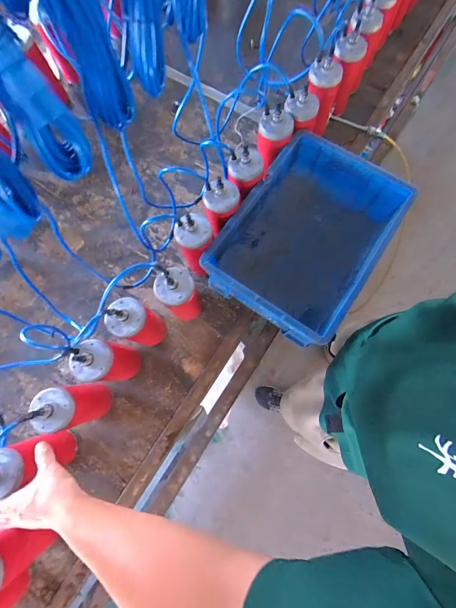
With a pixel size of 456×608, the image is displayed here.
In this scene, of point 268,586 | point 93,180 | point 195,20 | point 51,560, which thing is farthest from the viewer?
point 93,180

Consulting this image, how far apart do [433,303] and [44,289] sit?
82.1 centimetres

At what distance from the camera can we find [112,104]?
39.6 centimetres

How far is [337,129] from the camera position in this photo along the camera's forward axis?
0.765 m

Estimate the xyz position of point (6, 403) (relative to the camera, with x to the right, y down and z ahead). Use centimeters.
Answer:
(-50.1, 22.4, 62.6)

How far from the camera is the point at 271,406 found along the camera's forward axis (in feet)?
4.175

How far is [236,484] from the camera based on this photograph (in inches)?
49.26

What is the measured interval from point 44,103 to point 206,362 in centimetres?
53.8

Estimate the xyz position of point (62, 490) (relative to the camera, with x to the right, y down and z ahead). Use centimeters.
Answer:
(-23.4, 26.4, 39.1)

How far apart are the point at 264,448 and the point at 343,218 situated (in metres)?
1.096

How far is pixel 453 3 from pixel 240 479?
1.927 m

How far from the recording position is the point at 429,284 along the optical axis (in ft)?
4.439

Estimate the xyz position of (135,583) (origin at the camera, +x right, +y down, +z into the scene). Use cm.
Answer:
(-9.3, 28.1, 27.9)

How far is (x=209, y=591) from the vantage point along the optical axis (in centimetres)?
26.5

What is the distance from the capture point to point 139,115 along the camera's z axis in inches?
31.93

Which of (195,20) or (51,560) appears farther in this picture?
(51,560)

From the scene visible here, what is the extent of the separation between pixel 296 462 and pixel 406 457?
1.248 meters

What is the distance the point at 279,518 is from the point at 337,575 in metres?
1.244

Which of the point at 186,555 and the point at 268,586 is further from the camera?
the point at 186,555

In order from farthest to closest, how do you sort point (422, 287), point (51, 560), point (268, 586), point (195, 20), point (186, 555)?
point (422, 287), point (51, 560), point (195, 20), point (186, 555), point (268, 586)

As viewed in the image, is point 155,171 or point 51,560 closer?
point 51,560

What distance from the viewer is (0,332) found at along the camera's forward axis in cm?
68.3

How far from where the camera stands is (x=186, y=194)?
0.753 meters
